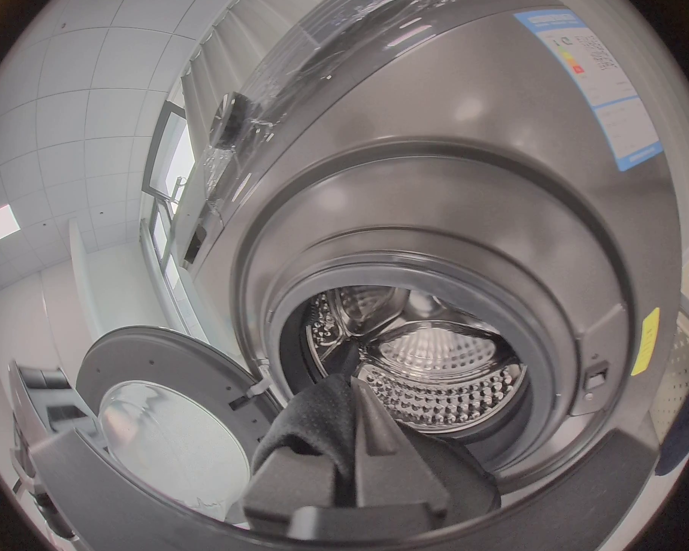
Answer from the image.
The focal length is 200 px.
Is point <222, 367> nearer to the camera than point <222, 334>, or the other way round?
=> Point <222, 367>.
